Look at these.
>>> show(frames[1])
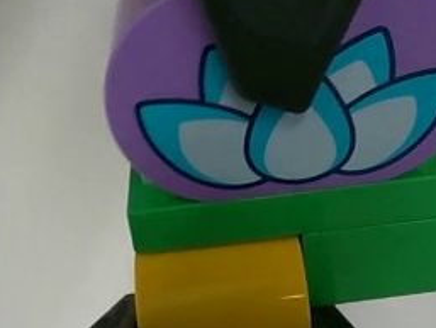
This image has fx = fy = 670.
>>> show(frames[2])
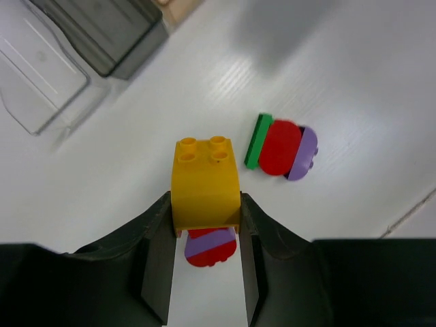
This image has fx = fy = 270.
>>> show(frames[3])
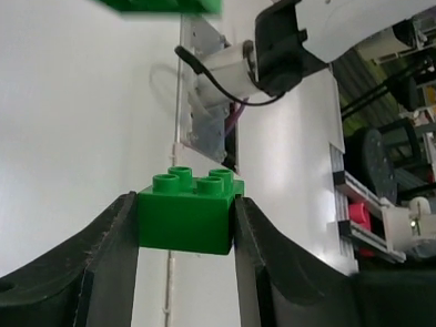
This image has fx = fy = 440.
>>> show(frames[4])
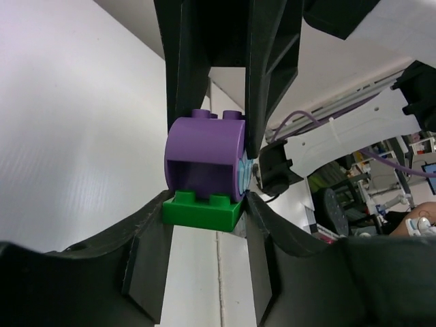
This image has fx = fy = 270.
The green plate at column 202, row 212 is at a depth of 112 mm.
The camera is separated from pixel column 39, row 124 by 310 mm.
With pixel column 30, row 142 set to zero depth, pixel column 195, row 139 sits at -182 mm.
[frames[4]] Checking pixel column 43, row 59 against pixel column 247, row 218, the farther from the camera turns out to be pixel column 43, row 59.
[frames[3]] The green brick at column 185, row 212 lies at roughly 141 mm from the camera.
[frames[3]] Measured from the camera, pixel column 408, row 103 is 3139 mm away.
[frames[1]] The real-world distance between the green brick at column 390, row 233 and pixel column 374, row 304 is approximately 202 mm.
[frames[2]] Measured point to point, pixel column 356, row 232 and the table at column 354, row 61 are 212 mm apart.
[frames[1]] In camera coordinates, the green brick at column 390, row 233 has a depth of 125 mm.
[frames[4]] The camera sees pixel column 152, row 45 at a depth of 583 mm.
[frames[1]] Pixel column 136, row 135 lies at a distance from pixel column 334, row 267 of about 47 mm.
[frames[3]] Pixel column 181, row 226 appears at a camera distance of 143 mm.
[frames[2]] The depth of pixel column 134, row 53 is 252 mm.
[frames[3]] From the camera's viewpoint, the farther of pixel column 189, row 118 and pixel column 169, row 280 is pixel column 189, row 118.
